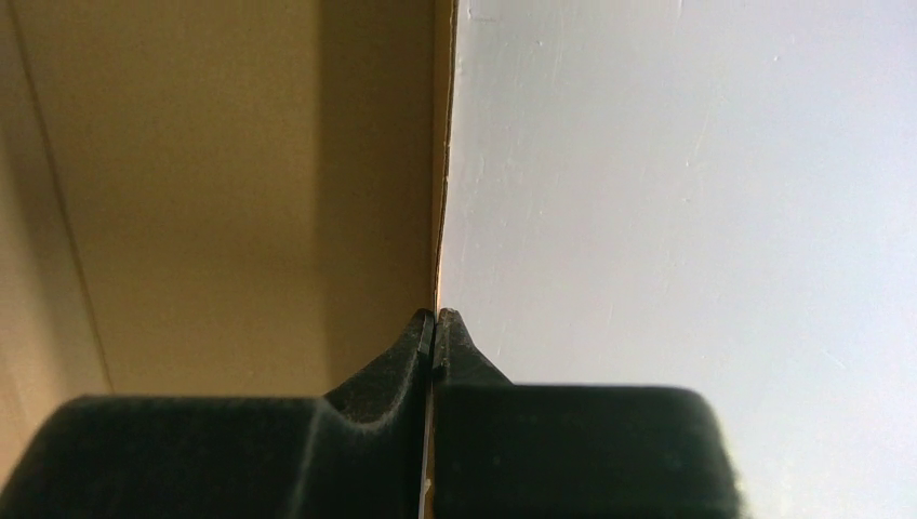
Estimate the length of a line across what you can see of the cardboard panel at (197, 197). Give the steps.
Actual size ≈ 13.3 cm
Opposite edges: (62, 197), (430, 197)
Apparent size = 430 - 62 = 368 px
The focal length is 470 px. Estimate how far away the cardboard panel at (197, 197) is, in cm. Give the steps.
Depth = focal length × actual size / apparent size = 470 × 13.3 / 368 = 17.0 cm
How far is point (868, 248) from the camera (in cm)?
49.8
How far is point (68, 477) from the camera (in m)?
0.029
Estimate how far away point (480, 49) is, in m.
0.553
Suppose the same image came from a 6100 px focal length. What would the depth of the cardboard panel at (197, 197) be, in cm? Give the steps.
Depth = focal length × actual size / apparent size = 6100 × 13.3 / 368 = 220.5 cm
